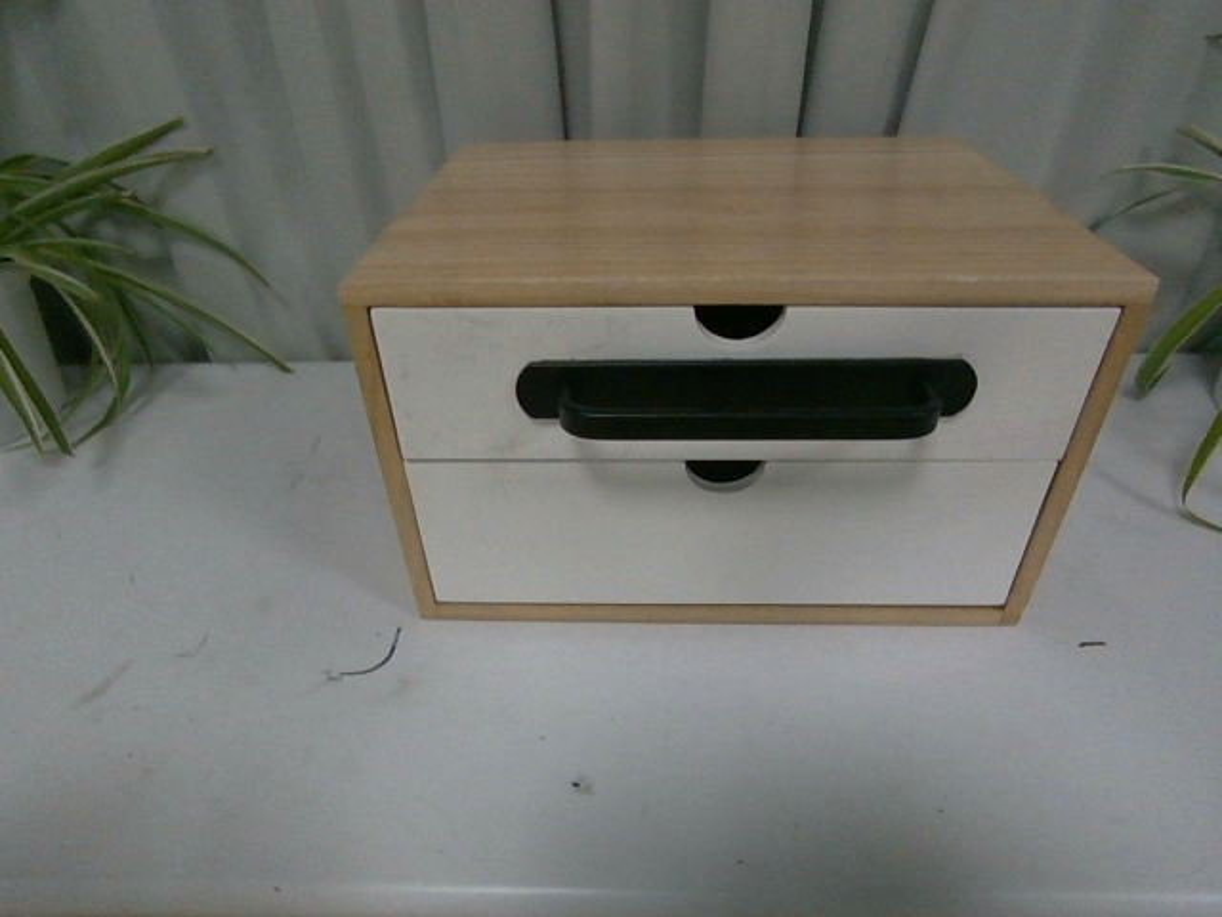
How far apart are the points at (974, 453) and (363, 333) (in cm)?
29.0
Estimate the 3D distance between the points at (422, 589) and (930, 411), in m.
0.283
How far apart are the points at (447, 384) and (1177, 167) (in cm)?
57.7
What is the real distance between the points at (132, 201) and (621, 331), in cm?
50.5
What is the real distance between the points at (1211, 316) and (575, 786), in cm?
55.5
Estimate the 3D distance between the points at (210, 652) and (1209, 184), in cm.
74.9
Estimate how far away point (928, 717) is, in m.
0.390
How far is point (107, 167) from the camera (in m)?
0.576
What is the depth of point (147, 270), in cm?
62.8
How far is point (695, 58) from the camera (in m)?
0.549
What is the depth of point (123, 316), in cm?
65.1
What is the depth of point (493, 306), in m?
0.321
